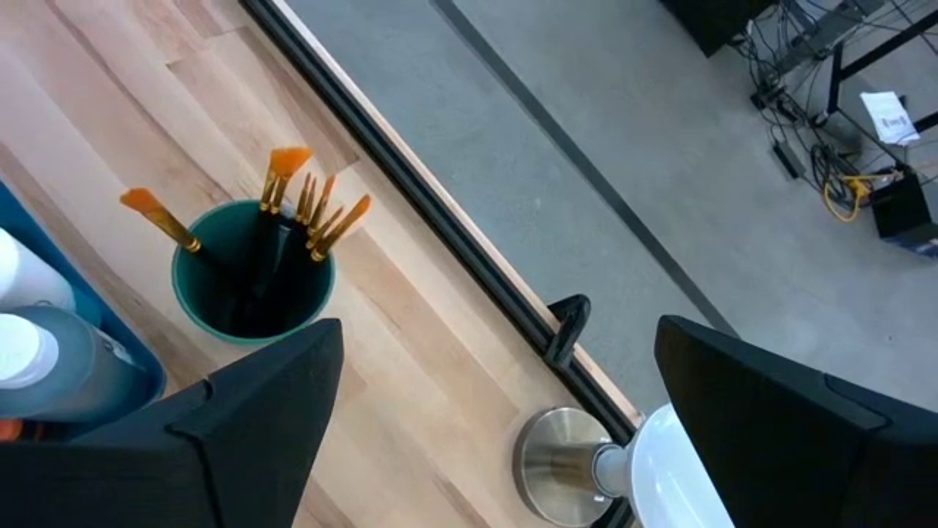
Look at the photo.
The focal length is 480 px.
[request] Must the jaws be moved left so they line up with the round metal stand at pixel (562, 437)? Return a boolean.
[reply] false
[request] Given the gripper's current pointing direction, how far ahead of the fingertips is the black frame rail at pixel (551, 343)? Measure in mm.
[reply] I'd say 305 millimeters.
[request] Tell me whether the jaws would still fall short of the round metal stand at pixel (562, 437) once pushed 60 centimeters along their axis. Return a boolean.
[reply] false
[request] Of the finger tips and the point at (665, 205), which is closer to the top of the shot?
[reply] The point at (665, 205) is nearer the top of the shot than the finger tips.
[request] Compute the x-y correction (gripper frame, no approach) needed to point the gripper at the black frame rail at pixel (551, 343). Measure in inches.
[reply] In the gripper frame, pointing the fingers straight at the black frame rail at pixel (551, 343) calls for a shift of 2.7 inches right and 7.1 inches down.
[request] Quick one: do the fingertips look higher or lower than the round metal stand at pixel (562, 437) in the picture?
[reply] In the picture, the fingertips appear higher than the round metal stand at pixel (562, 437).
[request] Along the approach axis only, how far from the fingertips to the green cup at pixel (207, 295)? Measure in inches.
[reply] 6.9 inches more.
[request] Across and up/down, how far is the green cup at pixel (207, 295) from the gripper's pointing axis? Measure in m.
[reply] The alignment correction needed for the green cup at pixel (207, 295) in the end effector's frame is 0.173 meters left and 0.069 meters down.
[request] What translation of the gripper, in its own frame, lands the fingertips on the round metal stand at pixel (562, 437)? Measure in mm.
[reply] In the end effector's own frame, reaching the round metal stand at pixel (562, 437) takes a move of 74 millimeters right, 245 millimeters down and 251 millimeters forward.
